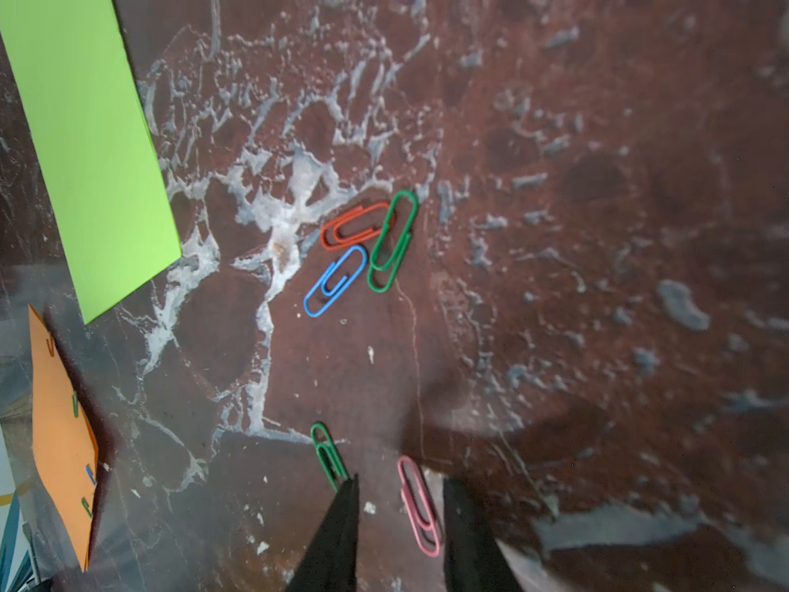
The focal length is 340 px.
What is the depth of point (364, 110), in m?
0.095
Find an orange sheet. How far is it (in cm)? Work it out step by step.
Pixel: (63, 424)
Opposite edges: (29, 327), (92, 540)
Size in the image = √((92 − 29)² + (540 − 327)²) = 222 px
Physical size ≈ 18.9 cm
Depth = focal length × physical size ÷ size in the image = 340 × 18.9 ÷ 222 = 28.9 cm
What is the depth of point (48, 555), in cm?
44.1
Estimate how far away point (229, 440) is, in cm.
16.0
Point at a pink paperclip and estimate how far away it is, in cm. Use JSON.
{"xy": [419, 504], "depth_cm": 10.5}
